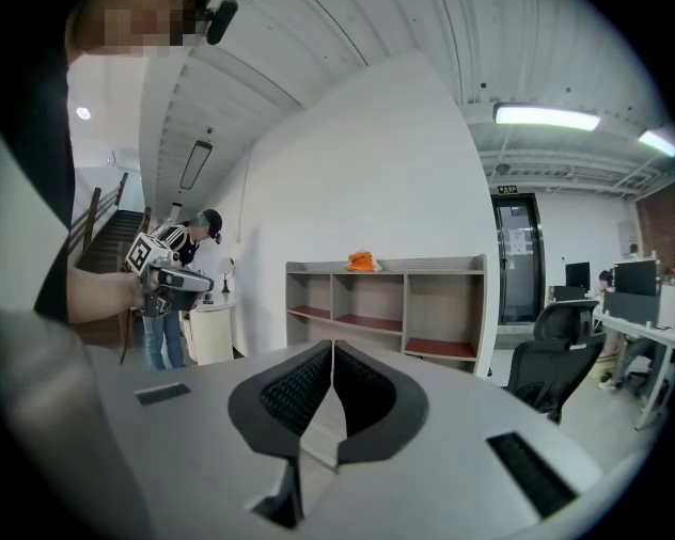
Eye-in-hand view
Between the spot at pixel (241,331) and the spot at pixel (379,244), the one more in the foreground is the spot at pixel (379,244).
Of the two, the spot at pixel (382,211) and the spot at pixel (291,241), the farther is the spot at pixel (291,241).
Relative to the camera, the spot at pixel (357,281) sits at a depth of 78cm.
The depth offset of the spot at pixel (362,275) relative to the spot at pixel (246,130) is -61cm.
